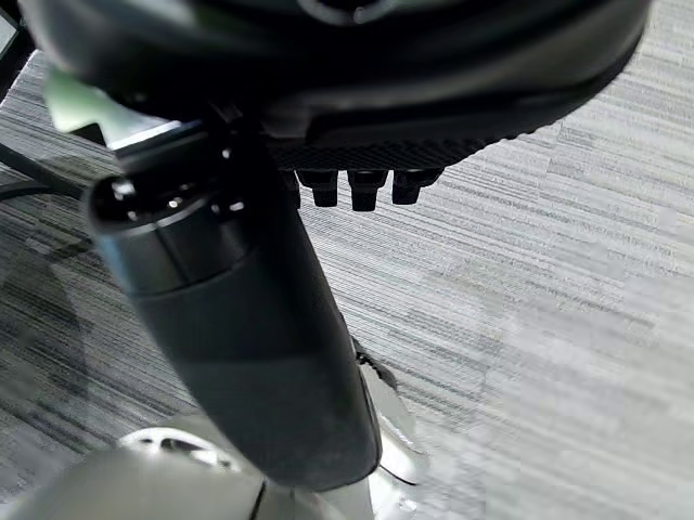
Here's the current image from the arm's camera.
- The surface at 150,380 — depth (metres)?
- 0.621 metres
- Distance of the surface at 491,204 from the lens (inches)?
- 25.4 inches
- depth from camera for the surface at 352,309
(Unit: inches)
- 24.5 inches
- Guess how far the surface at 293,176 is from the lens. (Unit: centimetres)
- 12.3 centimetres
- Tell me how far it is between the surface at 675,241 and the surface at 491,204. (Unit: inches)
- 12.9 inches
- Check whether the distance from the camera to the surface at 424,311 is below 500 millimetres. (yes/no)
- No
